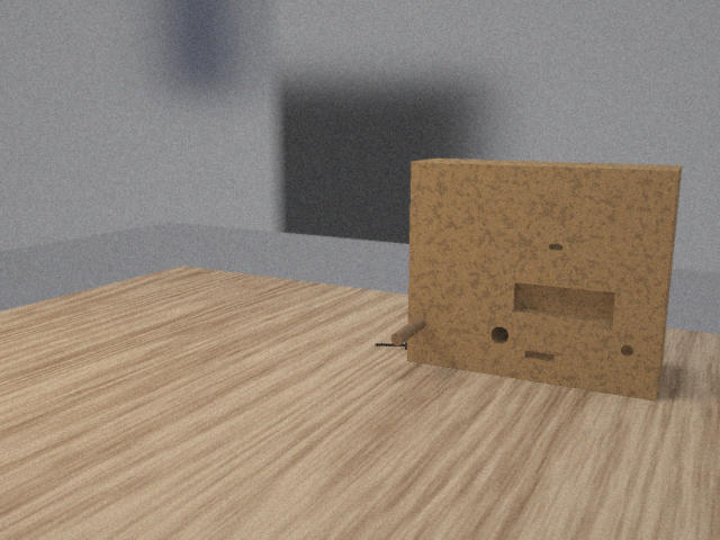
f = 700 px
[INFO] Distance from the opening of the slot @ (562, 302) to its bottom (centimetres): 1.0
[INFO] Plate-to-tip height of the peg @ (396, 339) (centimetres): 4.5
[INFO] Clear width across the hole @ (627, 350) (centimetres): 0.8
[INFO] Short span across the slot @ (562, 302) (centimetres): 2.1
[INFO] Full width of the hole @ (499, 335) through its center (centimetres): 1.3
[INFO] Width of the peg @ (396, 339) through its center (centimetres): 0.9
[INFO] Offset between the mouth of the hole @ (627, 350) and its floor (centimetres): 0.5
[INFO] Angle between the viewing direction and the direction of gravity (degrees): 78
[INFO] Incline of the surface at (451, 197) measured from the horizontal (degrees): 90
